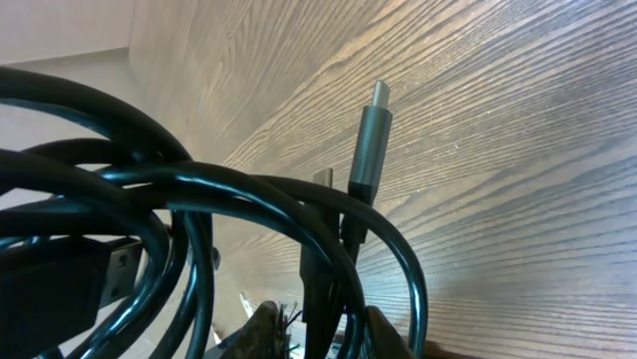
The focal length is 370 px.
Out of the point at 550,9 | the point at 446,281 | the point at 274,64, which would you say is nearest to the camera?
the point at 550,9

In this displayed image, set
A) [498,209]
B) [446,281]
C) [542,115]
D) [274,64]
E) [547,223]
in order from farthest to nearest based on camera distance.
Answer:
[274,64] > [446,281] > [498,209] > [547,223] > [542,115]

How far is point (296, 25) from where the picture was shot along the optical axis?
16.38 inches

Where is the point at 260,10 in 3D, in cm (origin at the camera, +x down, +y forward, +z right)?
(-20.4, 45.6, -7.0)

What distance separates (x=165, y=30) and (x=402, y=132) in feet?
1.824

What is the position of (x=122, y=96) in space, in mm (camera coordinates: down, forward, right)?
(-208, 953, -496)

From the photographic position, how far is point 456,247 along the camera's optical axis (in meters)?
0.358

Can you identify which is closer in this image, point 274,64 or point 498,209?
point 498,209

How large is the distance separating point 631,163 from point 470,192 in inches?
4.64

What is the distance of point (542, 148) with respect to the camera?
0.262 metres

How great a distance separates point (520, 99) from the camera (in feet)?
0.859

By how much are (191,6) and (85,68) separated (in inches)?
19.19

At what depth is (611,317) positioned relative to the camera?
268 mm

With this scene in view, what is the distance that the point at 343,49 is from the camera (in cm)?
37.6

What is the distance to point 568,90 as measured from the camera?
23.7 cm

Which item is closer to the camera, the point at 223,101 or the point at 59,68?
the point at 223,101

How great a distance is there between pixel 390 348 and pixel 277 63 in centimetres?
44.1

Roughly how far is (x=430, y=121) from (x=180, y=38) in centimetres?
52.1

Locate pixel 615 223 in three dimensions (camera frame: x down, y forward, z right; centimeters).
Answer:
(2.9, 24.3, 20.1)

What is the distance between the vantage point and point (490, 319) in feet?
1.175

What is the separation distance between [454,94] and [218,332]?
2.890 ft

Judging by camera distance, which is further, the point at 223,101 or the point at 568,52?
the point at 223,101

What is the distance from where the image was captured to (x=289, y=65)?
1.483 feet
